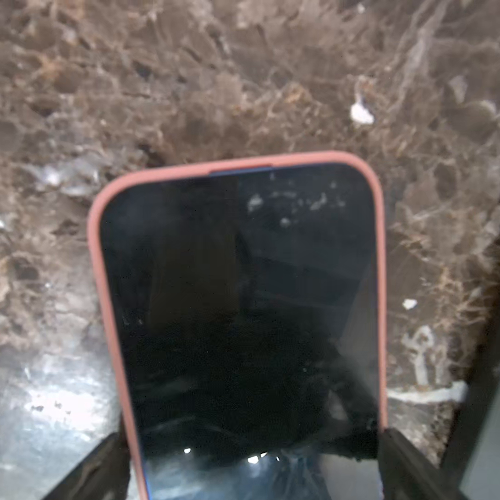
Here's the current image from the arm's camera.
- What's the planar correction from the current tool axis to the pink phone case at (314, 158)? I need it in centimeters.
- Right: 1.6 centimeters; up: 7.7 centimeters.
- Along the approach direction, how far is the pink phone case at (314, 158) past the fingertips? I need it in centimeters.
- 2.0 centimeters.
